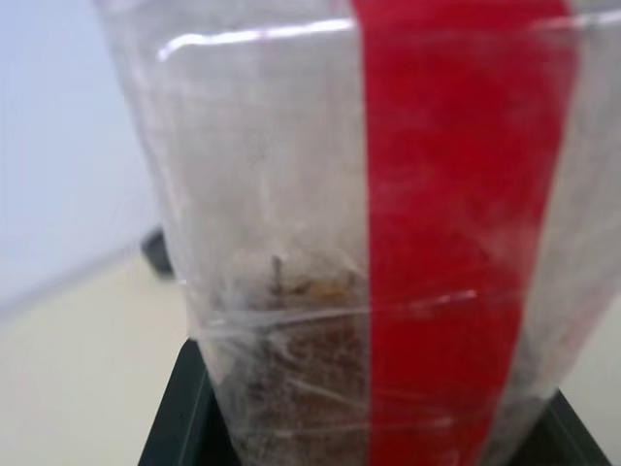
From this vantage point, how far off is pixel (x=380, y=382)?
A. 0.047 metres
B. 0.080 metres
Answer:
B
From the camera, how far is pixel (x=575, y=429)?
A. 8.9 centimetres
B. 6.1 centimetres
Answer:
B
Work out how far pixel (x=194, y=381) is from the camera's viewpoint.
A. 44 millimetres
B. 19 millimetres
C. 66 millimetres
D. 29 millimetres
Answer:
C
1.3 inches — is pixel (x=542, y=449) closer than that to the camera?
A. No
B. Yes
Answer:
A
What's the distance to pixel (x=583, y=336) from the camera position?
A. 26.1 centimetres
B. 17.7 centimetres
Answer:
B
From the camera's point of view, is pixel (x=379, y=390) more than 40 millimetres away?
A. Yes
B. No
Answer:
A
